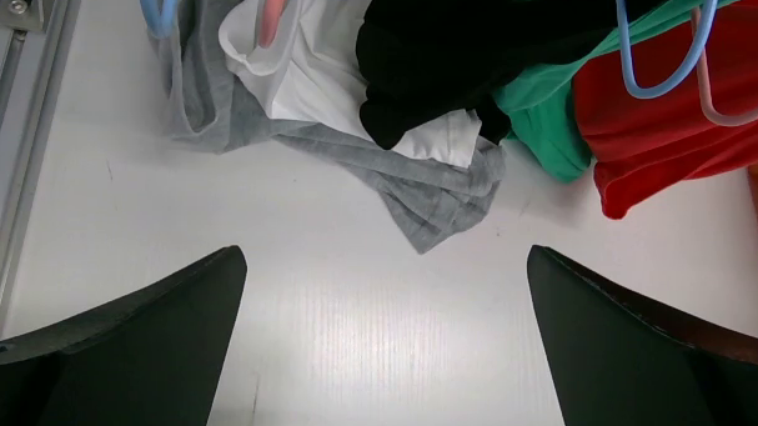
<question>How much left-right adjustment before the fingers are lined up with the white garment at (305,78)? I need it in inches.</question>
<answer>left by 2.7in</answer>
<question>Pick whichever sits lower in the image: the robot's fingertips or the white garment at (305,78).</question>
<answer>the robot's fingertips</answer>
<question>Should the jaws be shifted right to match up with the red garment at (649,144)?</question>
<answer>yep</answer>
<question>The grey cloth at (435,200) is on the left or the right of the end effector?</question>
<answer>right</answer>
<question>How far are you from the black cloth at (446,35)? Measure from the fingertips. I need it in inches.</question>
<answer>8.3in</answer>
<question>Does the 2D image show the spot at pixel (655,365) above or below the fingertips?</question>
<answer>below</answer>
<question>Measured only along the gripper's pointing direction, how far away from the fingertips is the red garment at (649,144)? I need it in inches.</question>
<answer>7.9in</answer>
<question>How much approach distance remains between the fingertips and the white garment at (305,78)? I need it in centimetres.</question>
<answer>25.0cm</answer>
